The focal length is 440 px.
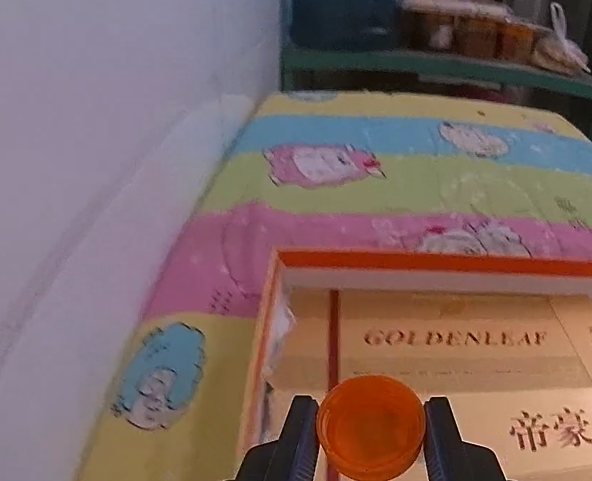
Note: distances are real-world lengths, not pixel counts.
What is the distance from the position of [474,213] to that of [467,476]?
319 millimetres

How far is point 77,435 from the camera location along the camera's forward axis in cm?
19.2

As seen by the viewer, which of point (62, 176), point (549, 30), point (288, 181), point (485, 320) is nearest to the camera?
point (62, 176)

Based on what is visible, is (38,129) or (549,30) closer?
(38,129)

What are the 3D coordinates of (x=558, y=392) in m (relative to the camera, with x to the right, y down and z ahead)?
(0.141, 0.081, 0.198)

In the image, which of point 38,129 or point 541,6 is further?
point 541,6

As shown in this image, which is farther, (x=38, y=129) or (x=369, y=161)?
(x=369, y=161)

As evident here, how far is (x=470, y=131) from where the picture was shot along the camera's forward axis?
0.531 meters

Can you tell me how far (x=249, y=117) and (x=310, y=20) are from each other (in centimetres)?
44.9

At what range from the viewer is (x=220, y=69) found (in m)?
0.474

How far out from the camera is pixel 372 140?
0.499m

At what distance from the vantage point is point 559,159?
0.473 meters

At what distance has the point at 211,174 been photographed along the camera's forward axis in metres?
0.455

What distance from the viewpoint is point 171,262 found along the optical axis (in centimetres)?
32.7

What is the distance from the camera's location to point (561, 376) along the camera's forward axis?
0.684ft

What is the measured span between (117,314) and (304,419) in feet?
0.610

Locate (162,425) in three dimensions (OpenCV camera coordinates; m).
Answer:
(-0.072, 0.092, 0.205)

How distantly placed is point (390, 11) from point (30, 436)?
1020 mm

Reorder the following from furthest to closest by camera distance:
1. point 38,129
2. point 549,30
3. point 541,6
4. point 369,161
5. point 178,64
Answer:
1. point 541,6
2. point 549,30
3. point 369,161
4. point 178,64
5. point 38,129

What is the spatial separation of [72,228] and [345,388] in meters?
0.168

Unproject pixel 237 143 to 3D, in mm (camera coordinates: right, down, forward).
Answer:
(-72, -117, 519)

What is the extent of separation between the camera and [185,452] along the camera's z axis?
19.2cm

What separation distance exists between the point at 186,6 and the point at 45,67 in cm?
21.1
